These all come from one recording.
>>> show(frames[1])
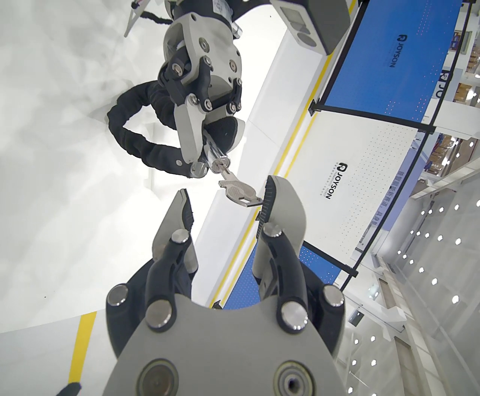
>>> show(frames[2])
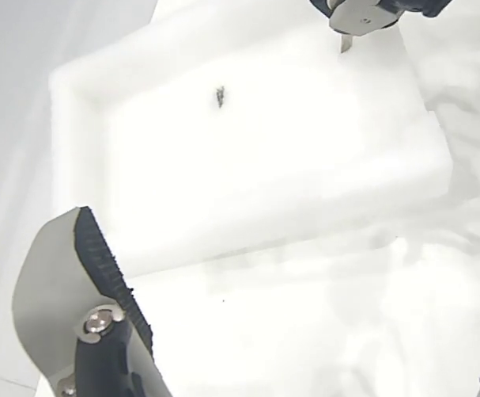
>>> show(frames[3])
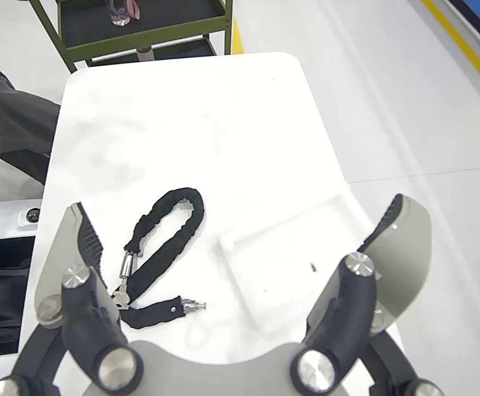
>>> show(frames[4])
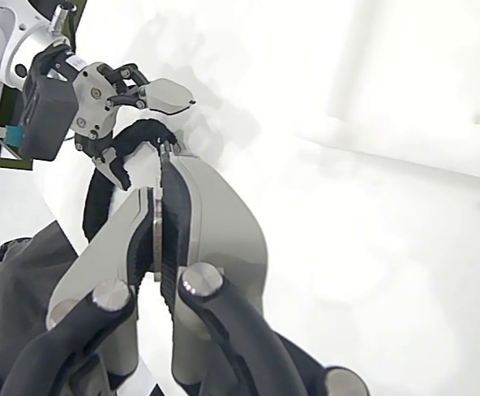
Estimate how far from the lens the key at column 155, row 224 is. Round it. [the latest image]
Close to 0.1 m.
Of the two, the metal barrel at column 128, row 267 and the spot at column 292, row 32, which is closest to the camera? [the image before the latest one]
Pretty sure it's the metal barrel at column 128, row 267.
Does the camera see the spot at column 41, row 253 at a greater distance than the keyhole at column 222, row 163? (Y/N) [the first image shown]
Y
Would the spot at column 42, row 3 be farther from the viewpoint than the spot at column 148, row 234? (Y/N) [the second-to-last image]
Y
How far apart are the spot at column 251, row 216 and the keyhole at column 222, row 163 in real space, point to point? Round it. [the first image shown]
About 2.1 m, straight-line.
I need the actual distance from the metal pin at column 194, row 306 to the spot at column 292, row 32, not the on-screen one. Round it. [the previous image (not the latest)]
About 1.8 m apart.
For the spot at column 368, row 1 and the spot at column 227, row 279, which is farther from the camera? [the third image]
It would be the spot at column 368, row 1.
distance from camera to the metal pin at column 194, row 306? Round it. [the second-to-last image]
It's about 0.4 m away.
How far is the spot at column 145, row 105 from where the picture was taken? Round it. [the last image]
It's about 0.4 m away.
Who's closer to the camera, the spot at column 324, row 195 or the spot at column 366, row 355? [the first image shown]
The spot at column 324, row 195 is closest.
